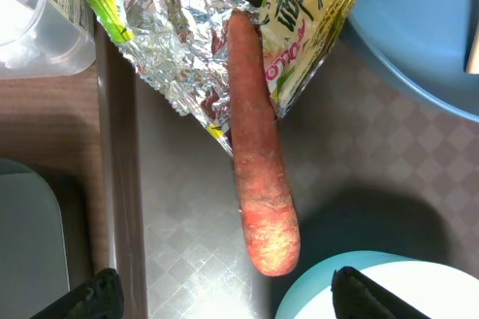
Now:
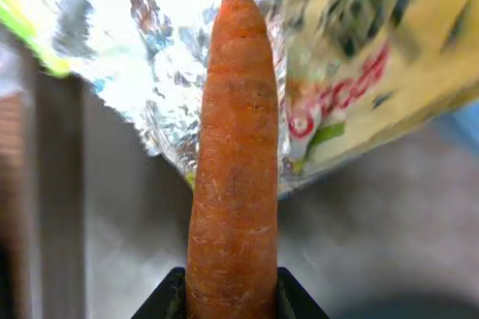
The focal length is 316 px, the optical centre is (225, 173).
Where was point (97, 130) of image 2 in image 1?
[145, 94]
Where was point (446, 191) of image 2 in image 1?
[398, 125]
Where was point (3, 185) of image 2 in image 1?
[79, 138]
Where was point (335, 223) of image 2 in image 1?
[319, 152]
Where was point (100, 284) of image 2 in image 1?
[152, 206]
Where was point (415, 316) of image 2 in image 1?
[381, 219]
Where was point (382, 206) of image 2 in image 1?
[352, 138]
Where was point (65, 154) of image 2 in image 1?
[124, 112]
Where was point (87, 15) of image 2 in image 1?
[143, 11]
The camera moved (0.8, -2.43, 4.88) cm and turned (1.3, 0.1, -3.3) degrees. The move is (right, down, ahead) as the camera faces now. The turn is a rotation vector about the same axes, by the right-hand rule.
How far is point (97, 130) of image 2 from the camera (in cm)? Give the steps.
In image 1: (145, 94)
Lens distortion: small
Without the rotation = (145, 94) rotated by (-1.3, -0.1, 3.3) degrees = (149, 97)
Shift in x = 149 - 97 = 52 px
Pixels from centre = 149 - 225 = -76 px
Depth = (focal length * move right - pixels from centre * move ahead) / shift = (316 * 0.8 - (-76) * 4.88) / 52 = (252.8 - (-370.88)) / 52 = 623.68 / 52 = 12.0 cm
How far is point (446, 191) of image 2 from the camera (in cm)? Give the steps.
In image 1: (398, 125)
Lens distortion: small
Without the rotation = (398, 125) rotated by (-1.3, -0.1, 3.3) degrees = (399, 142)
Shift in y = 142 - 191 = -49 px
Pixels from centre = 142 - 173 = -31 px
Depth = (focal length * move down - pixels from centre * move ahead) / shift = (316 * (-2.43) - (-31) * 4.88) / (-49) = (-767.88 - (-151.28)) / (-49) = -616.6 / (-49) = 12.6 cm
